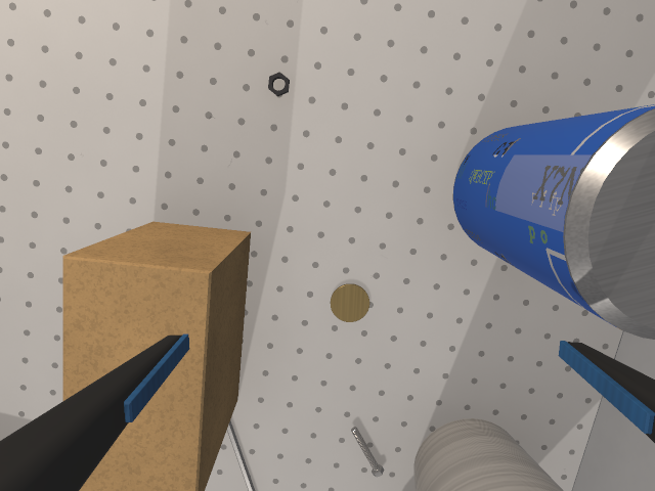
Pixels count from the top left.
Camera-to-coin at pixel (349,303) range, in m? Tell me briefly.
0.250 metres.
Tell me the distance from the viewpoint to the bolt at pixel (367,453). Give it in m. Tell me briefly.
0.264 metres from the camera.
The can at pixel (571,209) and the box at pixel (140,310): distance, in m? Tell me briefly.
About 0.140 metres.
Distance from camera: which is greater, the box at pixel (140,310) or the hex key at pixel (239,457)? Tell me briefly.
Farther: the hex key
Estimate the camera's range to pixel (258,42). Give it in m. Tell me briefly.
Estimated at 0.227 metres.
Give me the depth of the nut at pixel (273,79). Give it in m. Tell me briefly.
About 0.226 metres.
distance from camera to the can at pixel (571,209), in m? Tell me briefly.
Roughly 0.124 metres.
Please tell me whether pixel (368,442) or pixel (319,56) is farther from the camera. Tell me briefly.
pixel (368,442)
